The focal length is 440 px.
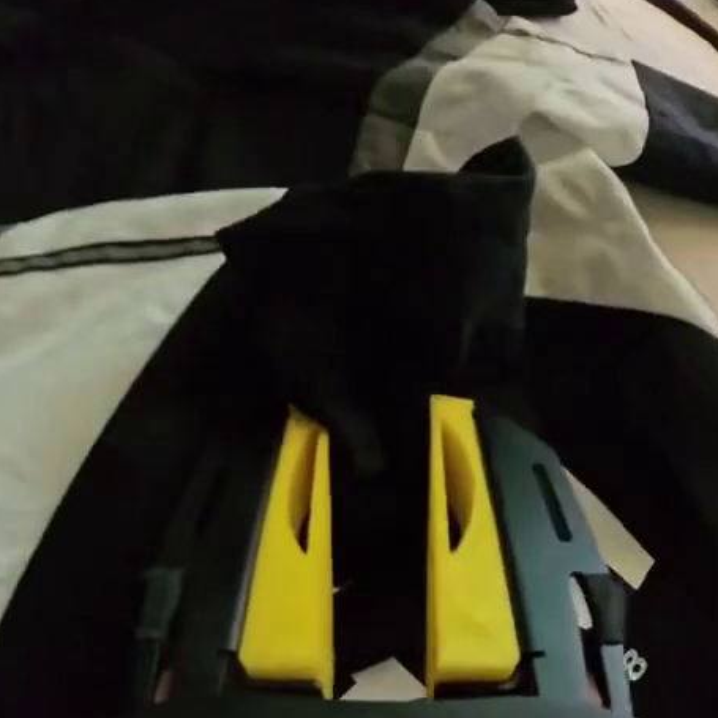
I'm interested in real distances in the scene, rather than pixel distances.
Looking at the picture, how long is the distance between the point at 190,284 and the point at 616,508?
199 millimetres

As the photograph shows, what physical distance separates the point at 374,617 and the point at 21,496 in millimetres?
146

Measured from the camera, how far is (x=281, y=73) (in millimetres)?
237

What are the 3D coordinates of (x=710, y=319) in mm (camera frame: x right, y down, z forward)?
(173, -24, 178)

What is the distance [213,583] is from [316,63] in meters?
0.28

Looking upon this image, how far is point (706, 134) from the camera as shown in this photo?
0.858ft

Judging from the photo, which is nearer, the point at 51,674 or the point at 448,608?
the point at 448,608

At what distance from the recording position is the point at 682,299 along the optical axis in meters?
0.17

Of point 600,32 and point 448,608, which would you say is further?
point 600,32

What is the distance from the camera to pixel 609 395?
0.17 m

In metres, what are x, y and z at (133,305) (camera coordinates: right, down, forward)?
(-0.095, -0.024, 0.174)

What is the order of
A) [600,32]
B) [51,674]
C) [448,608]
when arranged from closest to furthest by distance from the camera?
[448,608], [51,674], [600,32]

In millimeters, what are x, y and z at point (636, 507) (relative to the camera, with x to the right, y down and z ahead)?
(115, 59, 154)

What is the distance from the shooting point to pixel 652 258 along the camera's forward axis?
173 mm

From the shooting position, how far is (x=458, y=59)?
25.6 centimetres

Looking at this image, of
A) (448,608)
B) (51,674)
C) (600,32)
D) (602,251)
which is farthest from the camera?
(600,32)

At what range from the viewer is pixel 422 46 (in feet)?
0.85

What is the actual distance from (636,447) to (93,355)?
0.23 metres

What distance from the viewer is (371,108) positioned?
0.766 ft

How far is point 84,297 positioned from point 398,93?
7.79 inches

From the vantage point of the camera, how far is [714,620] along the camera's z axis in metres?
0.13

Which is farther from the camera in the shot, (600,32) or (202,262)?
(600,32)

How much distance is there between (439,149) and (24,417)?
0.23 meters
